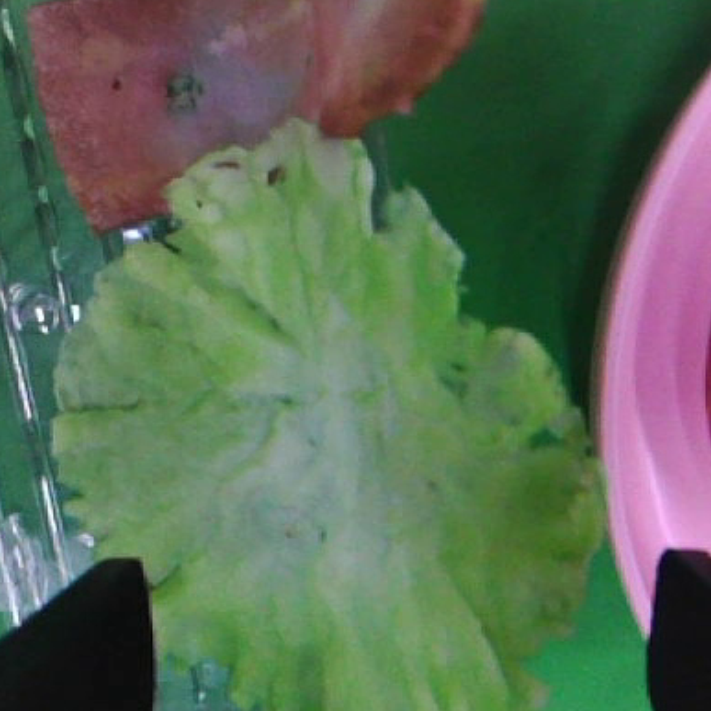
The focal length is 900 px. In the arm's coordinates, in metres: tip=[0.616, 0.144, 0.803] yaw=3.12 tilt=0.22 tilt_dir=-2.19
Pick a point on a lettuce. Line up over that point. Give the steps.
Lettuce: pixel (313, 533)
Where the gripper would land: (374, 546)
Offset right in the picture ≈ -0.009 m
Offset up in the picture ≈ -0.004 m
Picture right, in the arm's axes = (cos(yaw), sin(yaw)) = (cos(3.12), sin(3.12)) = (-1.000, 0.022)
Picture up, in the arm's axes = (-sin(yaw), cos(yaw)) = (-0.022, -1.000)
Move = offset right × picture right + offset up × picture up = -0.009 × (-1.000, 0.022) + (-0.004) × (-0.022, -1.000) = (0.009, 0.004) m
Target = tip + move = (0.616, 0.144) + (0.009, 0.004) = (0.625, 0.148) m
Length of the move = √(0.009² + 0.004²) = 0.010 m
Lined up already (within 0.02 m)? 0.010 < 0.02, so yes
